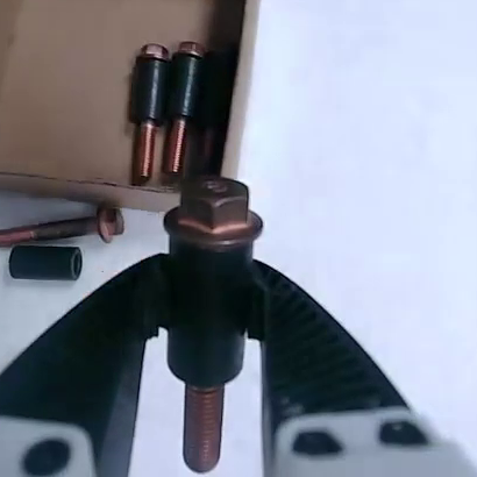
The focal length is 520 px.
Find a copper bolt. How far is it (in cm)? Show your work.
Pixel: (204, 401)
Edge pixels: (184, 428), (221, 430)
Size in pixels = √((221 − 184)² + (430 − 428)²) = 37 px
True size ≈ 1.1 cm
Distance = focal length × true size / size in pixels = 520 × 1.1 / 37 = 15.5 cm
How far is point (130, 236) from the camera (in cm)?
28.7
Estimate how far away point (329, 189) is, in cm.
28.7
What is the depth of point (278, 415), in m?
0.08
